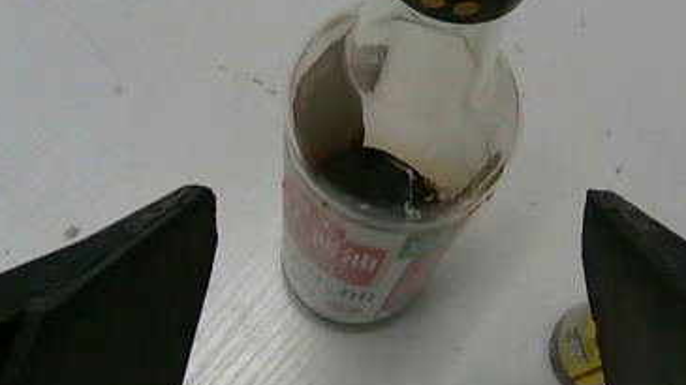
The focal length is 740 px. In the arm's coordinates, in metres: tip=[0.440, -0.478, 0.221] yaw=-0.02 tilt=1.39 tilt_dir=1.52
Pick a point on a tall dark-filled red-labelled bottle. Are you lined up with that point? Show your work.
Tall dark-filled red-labelled bottle: at (405, 98)
Where the gripper would land, going straight down: (329, 374)
Error right in the picture ≈ 0.002 m
Error up in the picture ≈ 0.029 m
Picture right, in the arm's axes = (cos(yaw), sin(yaw)) = (cos(-0.02), sin(-0.02)) = (1.000, -0.020)
Picture up, in the arm's axes = (-sin(yaw), cos(yaw)) = (0.020, 1.000)
Move = error right × picture right + error up × picture up = 0.002 × (1.000, -0.020) + 0.029 × (0.020, 1.000) = (0.003, 0.029) m
Target = tip + move = (0.440, -0.478) + (0.003, 0.029) = (0.443, -0.449) m
Length of the move = √(0.003² + 0.029²) = 0.029 m
Lined up (within 0.02 m)? 0.029 ≥ 0.02, so no
